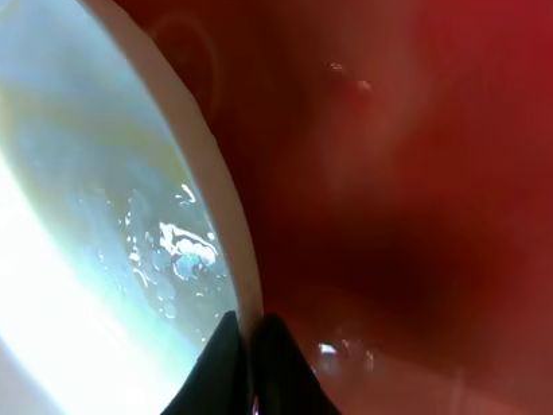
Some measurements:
Q1. I'm aiming for the red tray at <471, 132>: left or right from here?
[1] right [2] left
A1. 1

Q2. Estimate the vertical offset, in the gripper's frame, from the end-effector axis to the red tray at <471, 132>.
[1] 47 millimeters up [2] 47 millimeters down
A2. 1

